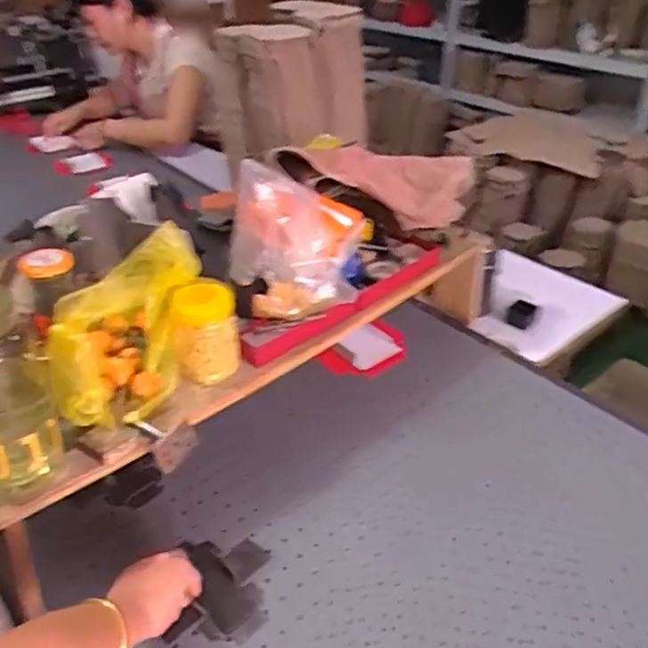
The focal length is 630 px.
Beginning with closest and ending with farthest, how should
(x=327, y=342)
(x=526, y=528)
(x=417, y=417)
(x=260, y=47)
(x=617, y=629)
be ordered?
1. (x=617, y=629)
2. (x=526, y=528)
3. (x=327, y=342)
4. (x=417, y=417)
5. (x=260, y=47)

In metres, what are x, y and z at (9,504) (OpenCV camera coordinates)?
(-0.322, 0.184, 0.647)

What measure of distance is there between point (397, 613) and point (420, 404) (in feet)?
1.249

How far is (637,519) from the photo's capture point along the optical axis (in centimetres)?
80.8

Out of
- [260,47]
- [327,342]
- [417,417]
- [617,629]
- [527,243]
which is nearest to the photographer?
[617,629]

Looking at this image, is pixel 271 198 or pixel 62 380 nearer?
pixel 62 380

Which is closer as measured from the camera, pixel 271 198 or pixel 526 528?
pixel 526 528

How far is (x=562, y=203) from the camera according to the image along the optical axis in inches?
107.49

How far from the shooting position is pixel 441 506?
33.54 inches

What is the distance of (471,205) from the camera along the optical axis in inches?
104.16

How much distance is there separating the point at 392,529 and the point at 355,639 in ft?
0.508

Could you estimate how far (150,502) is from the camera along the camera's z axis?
34.66 inches

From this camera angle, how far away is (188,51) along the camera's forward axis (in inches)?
99.20

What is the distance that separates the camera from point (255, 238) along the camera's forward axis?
983 mm

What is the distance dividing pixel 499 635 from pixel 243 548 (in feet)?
1.054

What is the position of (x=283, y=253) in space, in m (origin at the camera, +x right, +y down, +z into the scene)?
(-0.059, -0.102, 0.915)

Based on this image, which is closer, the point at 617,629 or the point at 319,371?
the point at 617,629

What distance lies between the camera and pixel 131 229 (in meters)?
0.910

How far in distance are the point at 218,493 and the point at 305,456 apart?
0.452 feet

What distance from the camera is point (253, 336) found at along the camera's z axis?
0.908m

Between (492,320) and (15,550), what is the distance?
0.875 metres

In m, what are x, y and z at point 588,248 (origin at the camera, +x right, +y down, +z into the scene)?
(1.145, -0.325, 2.738)

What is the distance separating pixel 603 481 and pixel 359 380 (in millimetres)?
407
